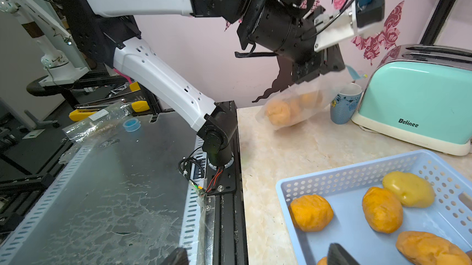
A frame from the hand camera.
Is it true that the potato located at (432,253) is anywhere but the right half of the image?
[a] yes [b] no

[b] no

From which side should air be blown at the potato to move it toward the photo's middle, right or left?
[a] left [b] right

[b] right

